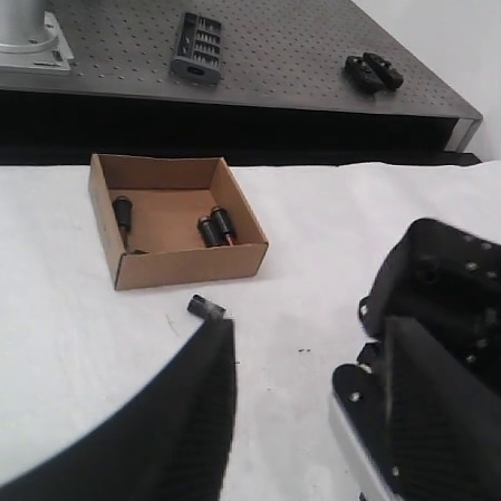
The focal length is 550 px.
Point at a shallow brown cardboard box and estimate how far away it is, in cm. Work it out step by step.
Location: (185, 265)
Edges: (96, 223), (251, 207)
Apparent span = √((251 − 96)² + (223 − 207)²) = 156 px
True span ≈ 15.9 cm
Distance = focal length × true span / apparent span = 550 × 15.9 / 156 = 56.1 cm
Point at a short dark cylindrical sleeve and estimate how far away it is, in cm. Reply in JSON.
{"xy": [204, 308], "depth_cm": 52.6}
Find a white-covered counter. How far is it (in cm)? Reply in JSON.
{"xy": [36, 335], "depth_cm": 46.1}
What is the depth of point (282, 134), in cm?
83.8
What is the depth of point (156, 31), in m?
0.841
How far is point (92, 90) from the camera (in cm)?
66.4
